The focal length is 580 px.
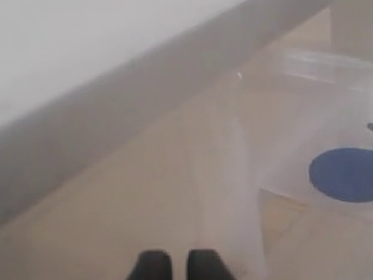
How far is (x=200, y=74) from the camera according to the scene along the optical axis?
0.466 ft

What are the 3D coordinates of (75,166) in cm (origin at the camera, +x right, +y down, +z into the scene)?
(-2.1, 0.5, 11.0)

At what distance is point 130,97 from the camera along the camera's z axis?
0.121m

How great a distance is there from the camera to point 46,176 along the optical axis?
0.341 ft

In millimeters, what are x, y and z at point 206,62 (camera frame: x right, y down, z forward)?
(5, -19, 143)

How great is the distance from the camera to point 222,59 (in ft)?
0.491

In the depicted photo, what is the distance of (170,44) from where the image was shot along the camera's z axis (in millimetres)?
131

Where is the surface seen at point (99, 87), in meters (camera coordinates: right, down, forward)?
(-0.017, -0.010, 0.113)

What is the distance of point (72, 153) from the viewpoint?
10.9 centimetres

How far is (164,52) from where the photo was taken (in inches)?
5.09

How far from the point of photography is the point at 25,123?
9.9cm

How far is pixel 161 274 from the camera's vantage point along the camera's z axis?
99 mm
